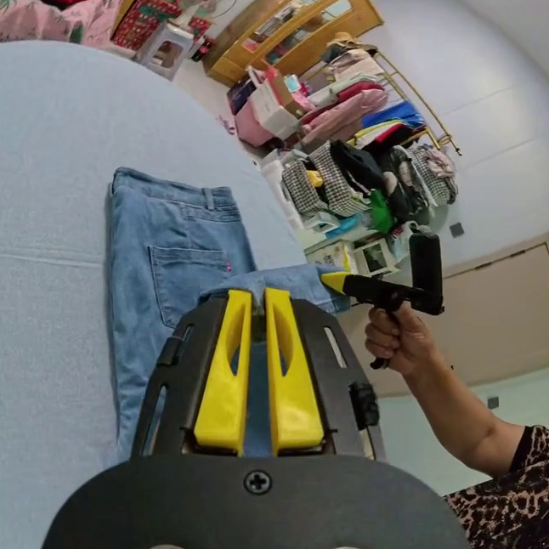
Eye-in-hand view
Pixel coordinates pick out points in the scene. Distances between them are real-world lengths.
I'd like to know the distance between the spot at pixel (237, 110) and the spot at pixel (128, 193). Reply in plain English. The spot at pixel (128, 193) lies at a distance from the spot at pixel (237, 110) of about 233.1 cm.
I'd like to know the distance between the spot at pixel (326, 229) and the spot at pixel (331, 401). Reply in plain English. The spot at pixel (331, 401) lies at a distance from the spot at pixel (326, 229) of about 152.2 cm.
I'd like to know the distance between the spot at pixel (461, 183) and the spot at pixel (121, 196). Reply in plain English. The spot at pixel (121, 196) lies at a distance from the spot at pixel (461, 183) of about 218.3 cm.
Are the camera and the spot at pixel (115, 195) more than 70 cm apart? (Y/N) N.
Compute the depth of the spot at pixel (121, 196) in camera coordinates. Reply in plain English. The distance between the lens and the spot at pixel (121, 196) is 29.8 cm.
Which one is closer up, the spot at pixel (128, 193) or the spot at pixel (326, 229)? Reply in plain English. Of the spot at pixel (326, 229) and the spot at pixel (128, 193), the one nearer the lens is the spot at pixel (128, 193).
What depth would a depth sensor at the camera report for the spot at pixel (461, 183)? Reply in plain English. By my estimate, the spot at pixel (461, 183) is 151.0 cm from the camera.
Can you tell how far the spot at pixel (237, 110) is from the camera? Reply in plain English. From where the picture was taken, the spot at pixel (237, 110) is about 207.9 cm away.
